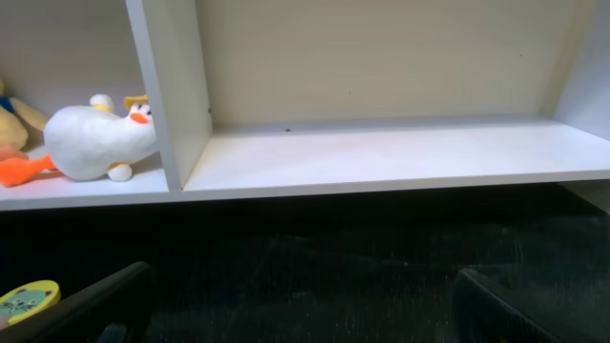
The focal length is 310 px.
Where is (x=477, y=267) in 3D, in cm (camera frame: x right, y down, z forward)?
(18.5, 9.9, 33.0)

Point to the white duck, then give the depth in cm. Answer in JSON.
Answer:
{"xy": [95, 141], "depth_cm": 30.1}

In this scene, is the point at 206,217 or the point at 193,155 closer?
the point at 193,155

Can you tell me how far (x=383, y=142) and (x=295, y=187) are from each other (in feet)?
0.527

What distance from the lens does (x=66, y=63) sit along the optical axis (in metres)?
0.412

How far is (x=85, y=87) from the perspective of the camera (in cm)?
42.8

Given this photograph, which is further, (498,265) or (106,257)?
(106,257)

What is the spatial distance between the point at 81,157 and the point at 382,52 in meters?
0.395

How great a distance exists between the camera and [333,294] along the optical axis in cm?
30.3

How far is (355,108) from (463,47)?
0.588 feet

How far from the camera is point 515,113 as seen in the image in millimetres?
512

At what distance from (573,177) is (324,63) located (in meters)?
0.330

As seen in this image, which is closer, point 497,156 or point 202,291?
point 202,291

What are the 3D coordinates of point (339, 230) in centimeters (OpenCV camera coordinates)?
(4.6, 7.0, 39.3)

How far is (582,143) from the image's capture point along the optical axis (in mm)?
409

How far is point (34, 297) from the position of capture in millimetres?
283

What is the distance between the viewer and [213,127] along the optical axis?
0.471 metres

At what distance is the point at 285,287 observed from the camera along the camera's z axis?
1.026 feet
